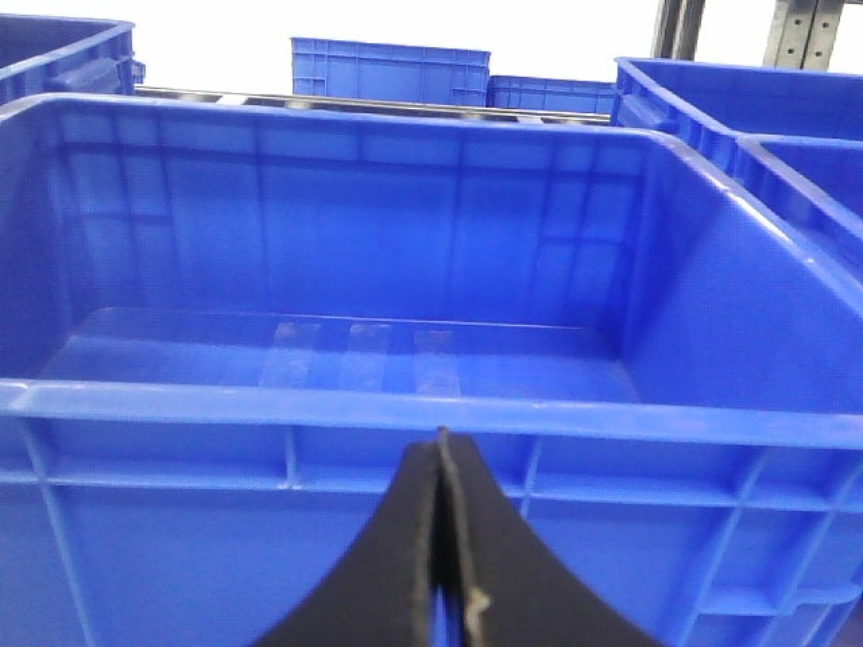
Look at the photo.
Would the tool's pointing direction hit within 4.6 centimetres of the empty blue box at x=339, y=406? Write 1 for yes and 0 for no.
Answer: 1
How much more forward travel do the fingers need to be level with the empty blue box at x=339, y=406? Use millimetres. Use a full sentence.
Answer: In the gripper's forward direction, the gap from the tips to the empty blue box at x=339, y=406 measures 60 millimetres.
